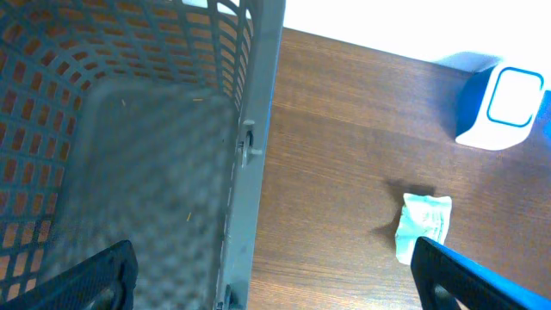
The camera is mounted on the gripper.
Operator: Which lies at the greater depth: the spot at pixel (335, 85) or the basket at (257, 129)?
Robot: The spot at pixel (335, 85) sits farther back.
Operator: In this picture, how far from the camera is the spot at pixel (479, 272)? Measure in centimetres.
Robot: About 6.9 cm from the camera.
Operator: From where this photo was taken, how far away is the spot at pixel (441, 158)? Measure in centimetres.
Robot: It's 48.8 cm away.
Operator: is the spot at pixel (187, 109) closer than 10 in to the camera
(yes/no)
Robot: no
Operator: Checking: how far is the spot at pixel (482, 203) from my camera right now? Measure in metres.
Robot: Around 0.480 m.
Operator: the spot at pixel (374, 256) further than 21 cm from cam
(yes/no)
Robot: yes
